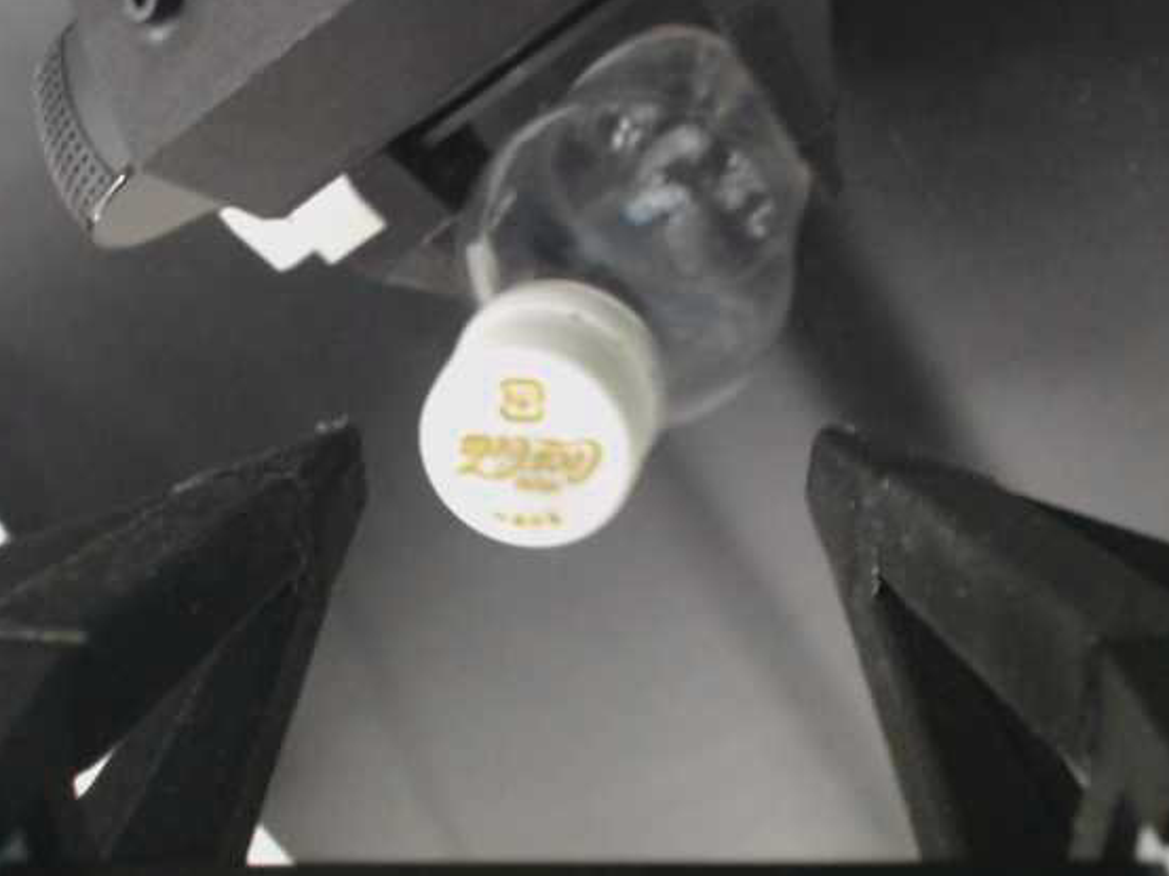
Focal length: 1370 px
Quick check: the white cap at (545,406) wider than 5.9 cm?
no

